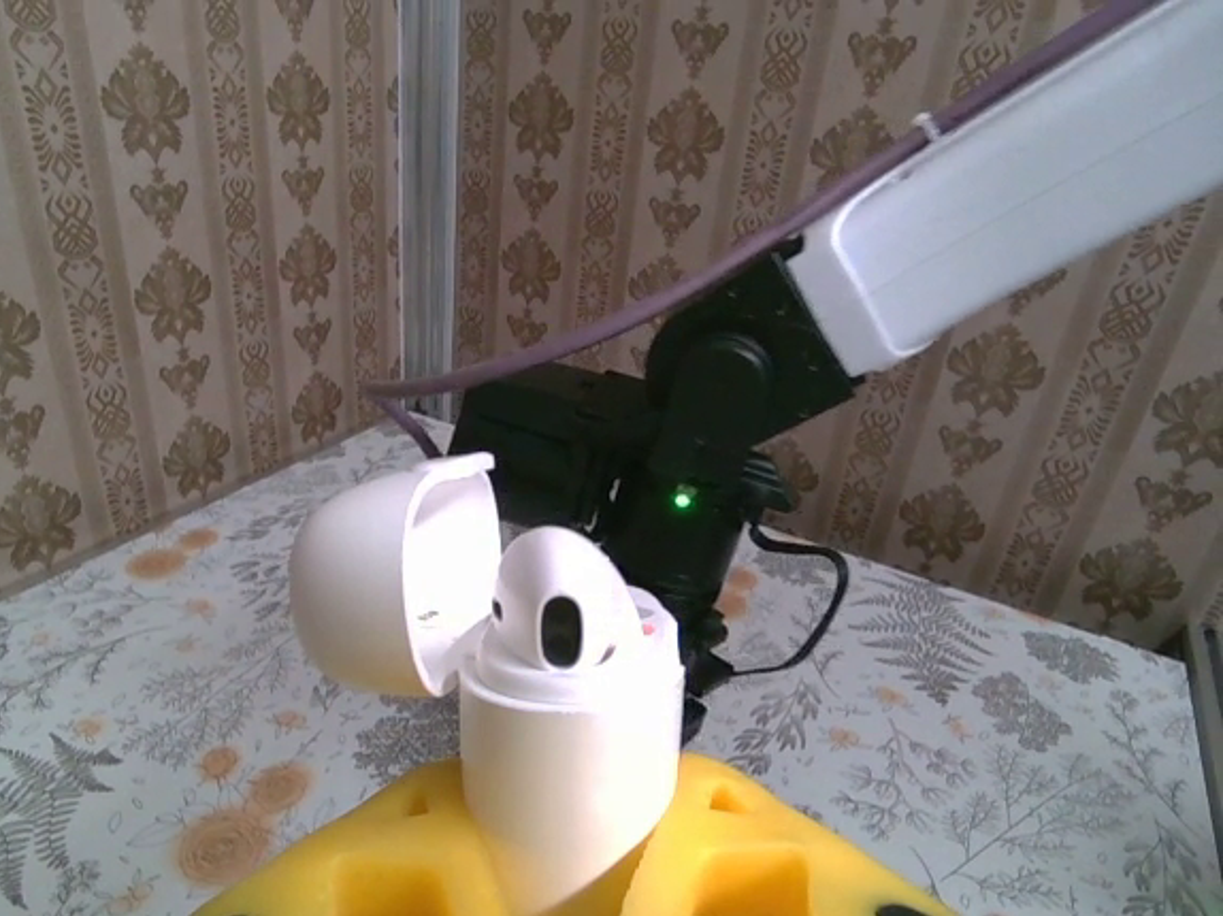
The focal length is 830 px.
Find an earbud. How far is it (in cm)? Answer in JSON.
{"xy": [567, 612], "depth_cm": 7.1}
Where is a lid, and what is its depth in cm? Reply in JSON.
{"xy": [397, 554], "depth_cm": 6.9}
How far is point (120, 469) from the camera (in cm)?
64.3
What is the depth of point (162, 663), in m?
0.507
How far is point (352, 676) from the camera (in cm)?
7.5
